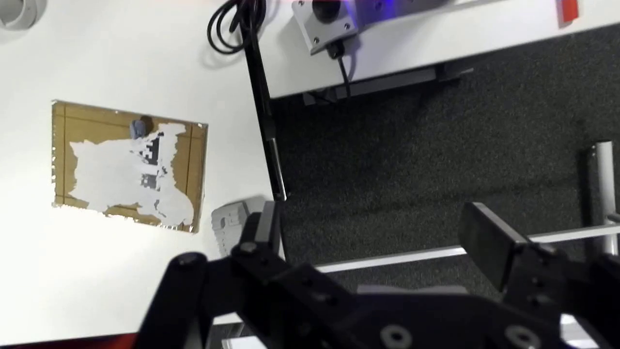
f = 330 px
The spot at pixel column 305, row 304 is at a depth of 82 mm.
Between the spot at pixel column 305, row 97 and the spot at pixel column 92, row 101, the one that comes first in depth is the spot at pixel column 92, row 101.
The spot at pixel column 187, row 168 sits 612 mm from the camera.
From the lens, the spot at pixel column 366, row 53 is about 550 mm away.
